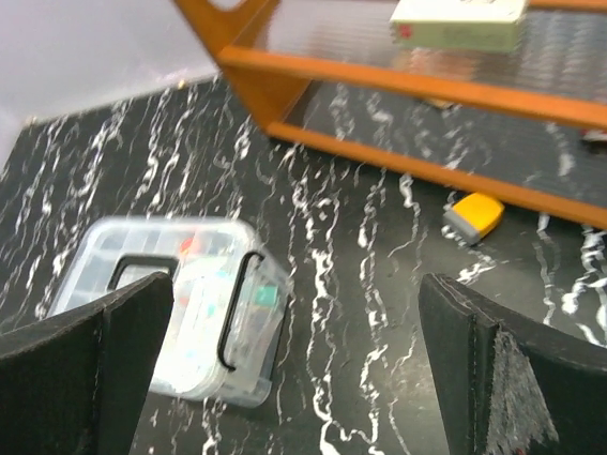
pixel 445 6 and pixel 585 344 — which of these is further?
pixel 445 6

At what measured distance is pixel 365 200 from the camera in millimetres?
530

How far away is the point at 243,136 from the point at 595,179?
475 mm

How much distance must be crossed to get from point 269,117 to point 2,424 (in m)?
0.581

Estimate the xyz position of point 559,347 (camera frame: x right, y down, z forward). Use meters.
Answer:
(0.048, 0.023, 0.077)

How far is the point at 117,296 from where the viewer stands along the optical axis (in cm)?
11.5

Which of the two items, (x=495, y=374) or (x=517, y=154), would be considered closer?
(x=495, y=374)

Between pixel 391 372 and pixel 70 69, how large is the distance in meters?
0.807

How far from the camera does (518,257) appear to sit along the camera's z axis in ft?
1.408

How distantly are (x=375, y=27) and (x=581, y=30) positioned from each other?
0.192 metres

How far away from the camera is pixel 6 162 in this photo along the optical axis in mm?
882

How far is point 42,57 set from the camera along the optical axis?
802 millimetres

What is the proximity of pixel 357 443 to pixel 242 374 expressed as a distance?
13.1 centimetres

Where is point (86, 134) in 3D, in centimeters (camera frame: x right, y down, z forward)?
(-42.2, -18.1, 82.9)

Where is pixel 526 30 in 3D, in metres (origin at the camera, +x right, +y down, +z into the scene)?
(0.195, -0.172, 0.360)

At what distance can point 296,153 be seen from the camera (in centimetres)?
61.0

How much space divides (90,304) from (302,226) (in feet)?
1.443

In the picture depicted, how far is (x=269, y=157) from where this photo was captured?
62.4 cm

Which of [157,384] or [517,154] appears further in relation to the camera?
[517,154]

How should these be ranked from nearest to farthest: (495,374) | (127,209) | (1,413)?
(1,413) → (495,374) → (127,209)

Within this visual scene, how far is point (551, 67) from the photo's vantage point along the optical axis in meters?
0.340

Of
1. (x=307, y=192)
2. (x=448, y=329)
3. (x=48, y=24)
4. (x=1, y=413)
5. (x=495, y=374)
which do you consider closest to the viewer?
(x=1, y=413)

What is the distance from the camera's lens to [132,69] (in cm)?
80.9
